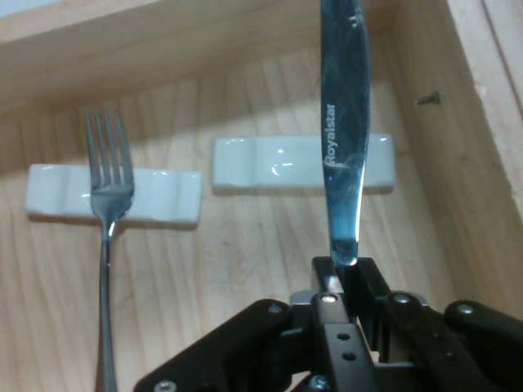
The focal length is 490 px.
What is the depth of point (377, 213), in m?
0.309
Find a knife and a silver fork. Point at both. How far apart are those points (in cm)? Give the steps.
Knife: pixel (343, 147), depth ≈ 17.2 cm
Silver fork: pixel (107, 180), depth ≈ 31.7 cm
Offset in the image plane ≈ 12.7 cm
Depth offset = 31.7 − 17.2 = 14.5 cm
Total distance = √(offset in the image plane² + depth offset²) = √(12.7² + 14.5²) = 19.3 cm
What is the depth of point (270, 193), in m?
0.319
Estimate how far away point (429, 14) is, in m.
0.259
